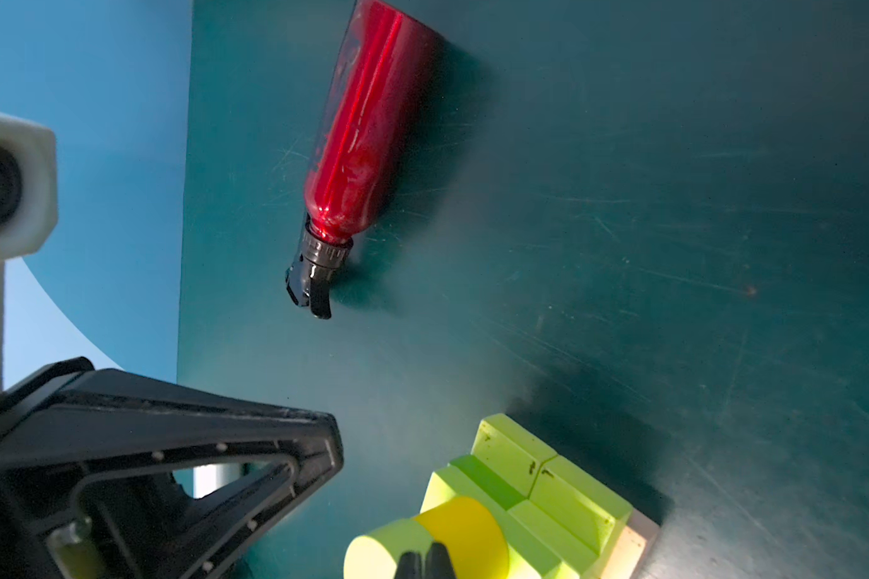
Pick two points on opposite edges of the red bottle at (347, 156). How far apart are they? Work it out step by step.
True size: about 4.3 cm
Edge pixels: (316, 146), (393, 171)
Size in pixels = sqrt((393 - 316)^2 + (171 - 146)^2) = 81 px
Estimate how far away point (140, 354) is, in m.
0.626
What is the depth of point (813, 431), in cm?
12.5
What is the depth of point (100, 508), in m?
0.105
